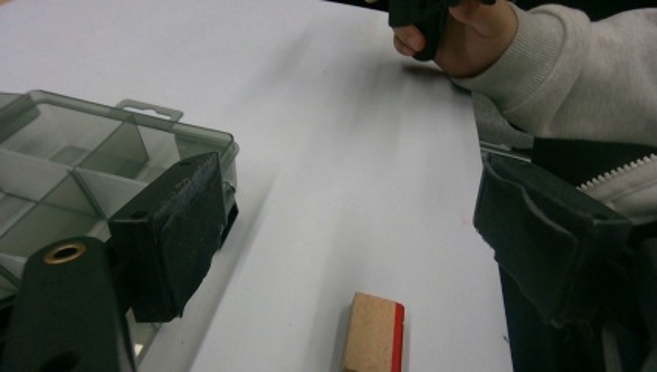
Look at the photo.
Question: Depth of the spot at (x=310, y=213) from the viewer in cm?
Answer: 21.5

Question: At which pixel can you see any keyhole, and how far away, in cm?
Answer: no keyhole visible

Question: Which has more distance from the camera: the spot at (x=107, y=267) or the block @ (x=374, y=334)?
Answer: block @ (x=374, y=334)

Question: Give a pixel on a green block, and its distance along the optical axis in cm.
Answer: not in this picture

